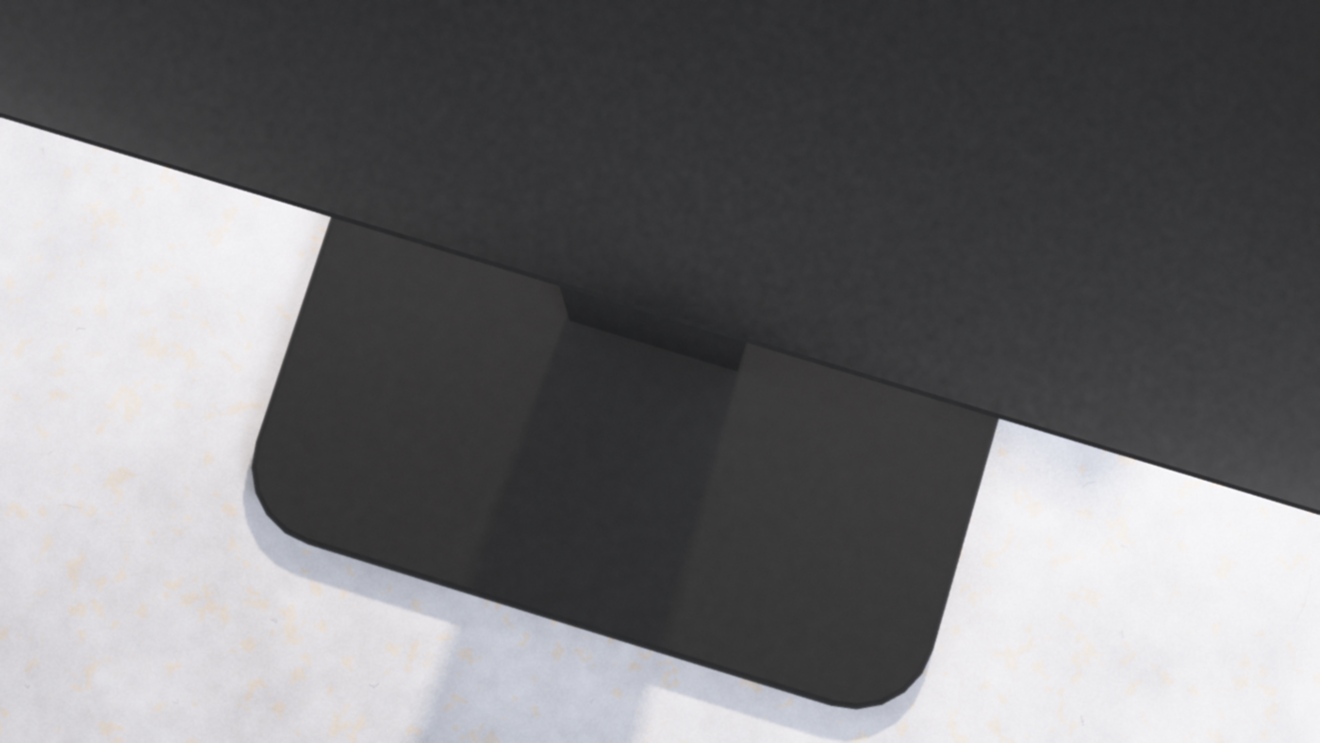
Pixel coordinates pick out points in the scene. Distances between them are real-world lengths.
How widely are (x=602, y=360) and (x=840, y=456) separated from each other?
3.16 inches

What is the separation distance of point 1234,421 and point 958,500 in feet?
0.704

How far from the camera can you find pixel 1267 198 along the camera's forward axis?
0.243m

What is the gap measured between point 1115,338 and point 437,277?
1.000 feet

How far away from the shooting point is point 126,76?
1.270ft

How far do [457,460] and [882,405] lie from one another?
133 mm

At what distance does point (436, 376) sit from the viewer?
60.7cm

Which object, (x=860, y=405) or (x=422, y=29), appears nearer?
(x=422, y=29)

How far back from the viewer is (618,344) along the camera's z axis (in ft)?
1.997

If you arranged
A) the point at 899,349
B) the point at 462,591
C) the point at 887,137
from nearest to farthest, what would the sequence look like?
the point at 887,137
the point at 899,349
the point at 462,591

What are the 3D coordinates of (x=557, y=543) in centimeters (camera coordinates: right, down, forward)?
(-3.2, 5.3, 60.1)

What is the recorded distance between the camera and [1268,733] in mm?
603

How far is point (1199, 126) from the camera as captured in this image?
0.736ft

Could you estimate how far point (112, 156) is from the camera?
2.056ft

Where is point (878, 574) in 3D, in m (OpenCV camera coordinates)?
(0.067, 0.063, 0.599)

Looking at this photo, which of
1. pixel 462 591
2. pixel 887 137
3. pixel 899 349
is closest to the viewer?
pixel 887 137

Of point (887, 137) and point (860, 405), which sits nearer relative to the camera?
point (887, 137)

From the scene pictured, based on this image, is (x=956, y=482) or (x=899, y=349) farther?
(x=956, y=482)

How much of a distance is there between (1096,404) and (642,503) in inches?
8.34

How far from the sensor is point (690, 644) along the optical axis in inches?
23.49

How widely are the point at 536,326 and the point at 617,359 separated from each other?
0.027 meters

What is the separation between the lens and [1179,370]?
0.358m

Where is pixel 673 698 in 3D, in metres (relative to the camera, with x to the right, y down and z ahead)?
(0.004, 0.102, 0.604)
